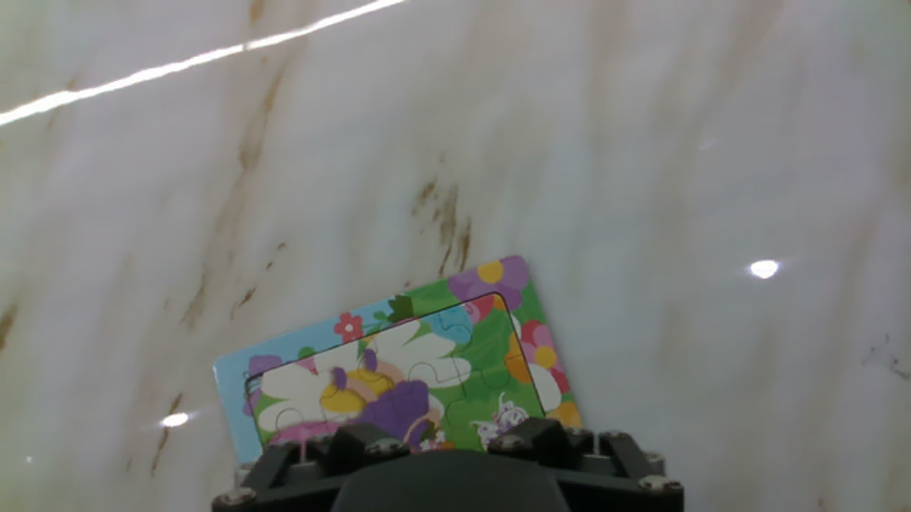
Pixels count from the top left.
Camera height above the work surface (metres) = 0.289
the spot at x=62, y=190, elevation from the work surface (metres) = 0.000
